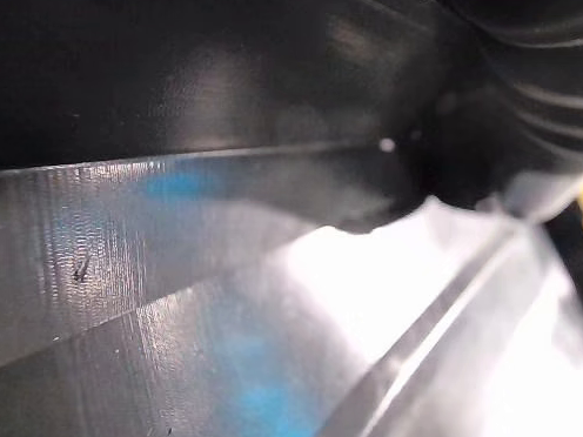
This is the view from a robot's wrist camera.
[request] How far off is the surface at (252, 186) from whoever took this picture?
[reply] Approximately 0.070 m.
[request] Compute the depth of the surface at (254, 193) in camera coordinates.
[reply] Maybe 0.070 m.
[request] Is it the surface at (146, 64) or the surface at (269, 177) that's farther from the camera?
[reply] The surface at (269, 177) is the farther one.
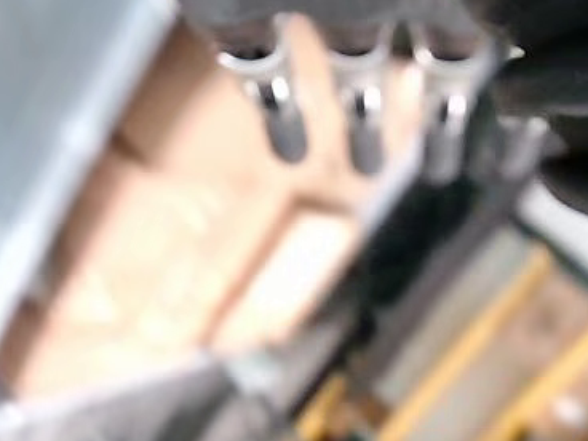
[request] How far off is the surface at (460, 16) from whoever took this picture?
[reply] Approximately 0.108 m.
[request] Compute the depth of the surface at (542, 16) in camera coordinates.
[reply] Maybe 0.061 m.
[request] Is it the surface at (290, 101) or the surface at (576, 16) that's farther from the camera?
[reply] The surface at (290, 101) is the farther one.
